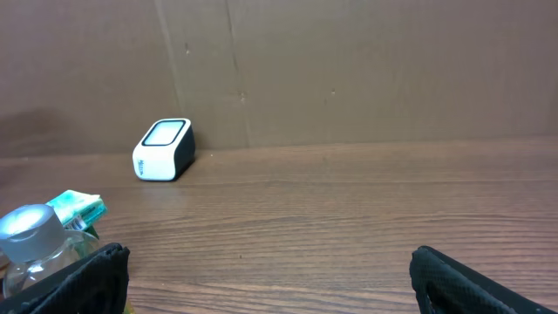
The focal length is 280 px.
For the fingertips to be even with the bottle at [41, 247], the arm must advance 0.06 m.
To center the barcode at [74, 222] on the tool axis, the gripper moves 0.20 m to the left and 0.10 m down.
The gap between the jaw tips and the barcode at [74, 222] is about 0.27 m.
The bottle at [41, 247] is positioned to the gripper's left.
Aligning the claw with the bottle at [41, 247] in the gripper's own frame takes 0.15 m to the left and 0.06 m down.
